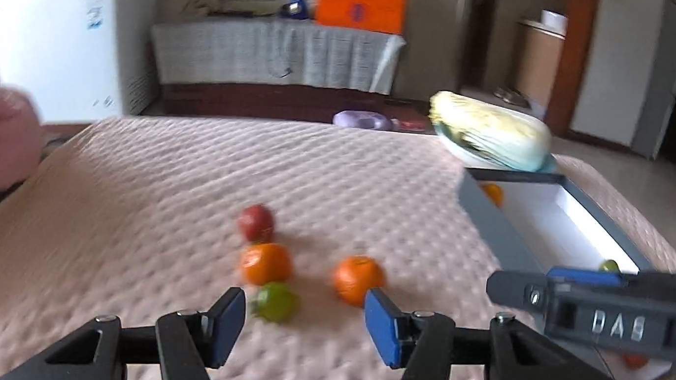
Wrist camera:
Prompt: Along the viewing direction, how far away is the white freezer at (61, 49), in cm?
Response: 139.1 centimetres

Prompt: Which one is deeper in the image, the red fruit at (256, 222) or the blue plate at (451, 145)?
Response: the blue plate

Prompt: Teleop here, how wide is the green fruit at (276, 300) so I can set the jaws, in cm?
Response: 3.0 centimetres

